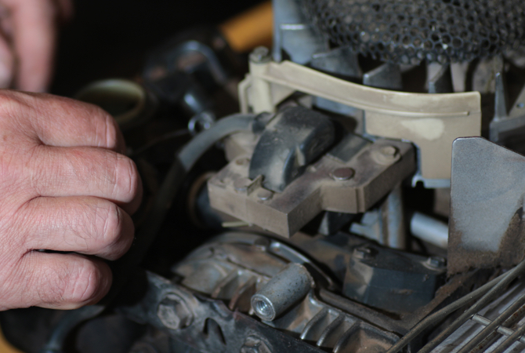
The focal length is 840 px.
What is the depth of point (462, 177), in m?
0.31
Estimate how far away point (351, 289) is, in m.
0.34
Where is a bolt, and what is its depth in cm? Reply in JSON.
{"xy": [174, 312], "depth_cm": 34.6}
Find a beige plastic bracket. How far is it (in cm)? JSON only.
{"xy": [378, 108], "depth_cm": 34.3}
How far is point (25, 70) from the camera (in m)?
0.46
